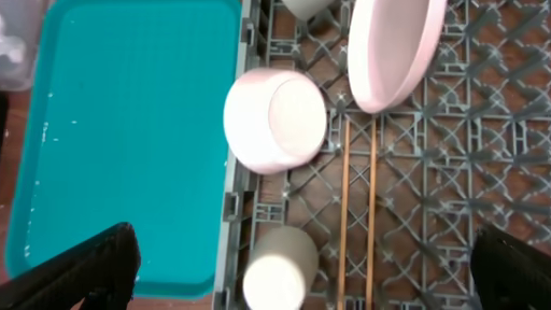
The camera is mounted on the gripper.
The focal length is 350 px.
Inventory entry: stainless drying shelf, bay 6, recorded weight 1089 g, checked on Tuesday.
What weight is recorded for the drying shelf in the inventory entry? The recorded weight is 1089 g.
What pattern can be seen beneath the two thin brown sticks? There is a criss-cross lattice with diamond-shaped openings.
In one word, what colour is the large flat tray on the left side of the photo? Teal
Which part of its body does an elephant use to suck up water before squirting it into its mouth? An elephant uses its trunk.
Along the tool's pointing axis, how far past the tip is the chopsticks at 371,213? 25.9 cm.
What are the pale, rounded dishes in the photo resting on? They are resting on a grey rack with open gaps.
